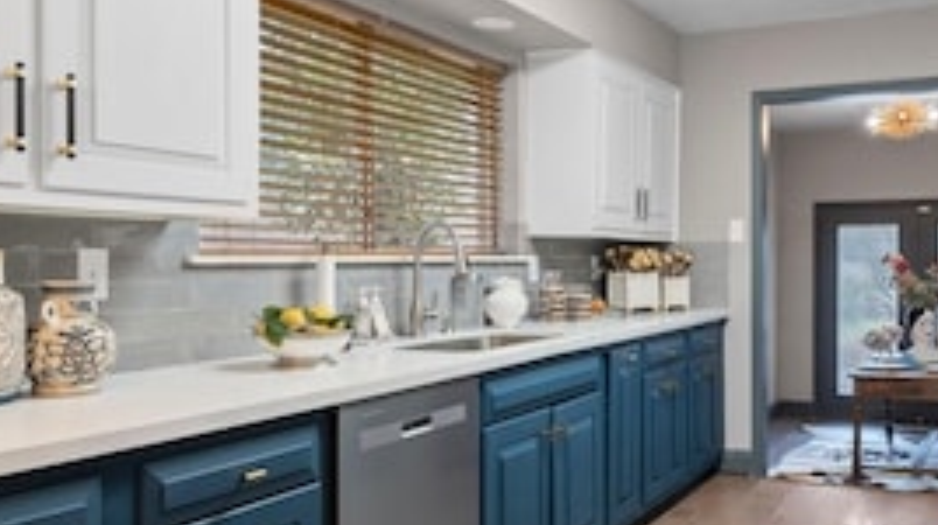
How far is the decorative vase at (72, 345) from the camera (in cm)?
205.1
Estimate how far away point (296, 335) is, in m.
2.514
